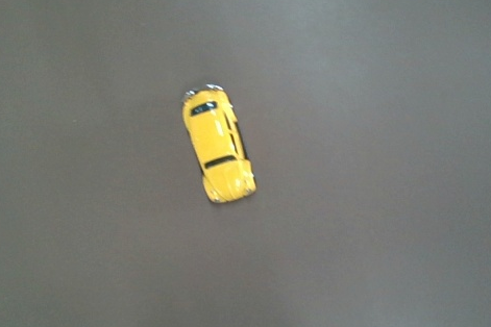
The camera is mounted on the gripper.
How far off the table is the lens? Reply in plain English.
The lens's height over the table is 39.5 centimetres.
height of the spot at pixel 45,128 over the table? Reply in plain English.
The spot at pixel 45,128 is 0.0 centimetres above the table.
